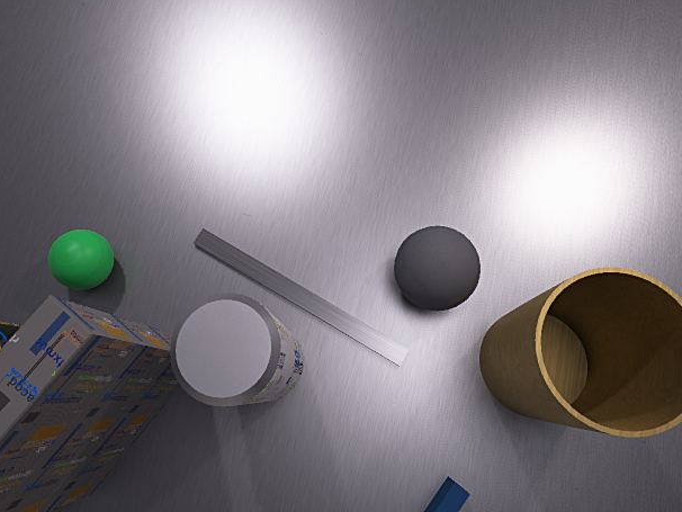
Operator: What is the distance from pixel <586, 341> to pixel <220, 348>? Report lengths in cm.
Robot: About 25 cm
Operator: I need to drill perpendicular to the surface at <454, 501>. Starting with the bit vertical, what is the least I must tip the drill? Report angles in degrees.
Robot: About 0°
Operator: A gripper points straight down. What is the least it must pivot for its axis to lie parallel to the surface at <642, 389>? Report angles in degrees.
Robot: About 1°
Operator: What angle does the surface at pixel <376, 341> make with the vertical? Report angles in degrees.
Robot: About 90°
